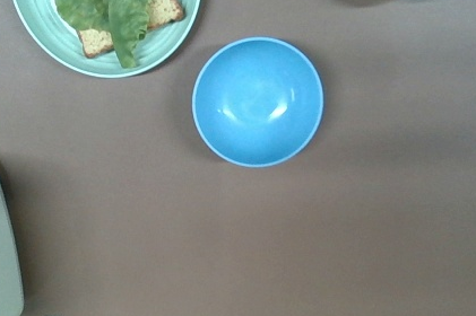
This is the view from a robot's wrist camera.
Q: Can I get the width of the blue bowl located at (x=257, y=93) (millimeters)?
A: about 134mm
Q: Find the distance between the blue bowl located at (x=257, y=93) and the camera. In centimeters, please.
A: about 49.0cm
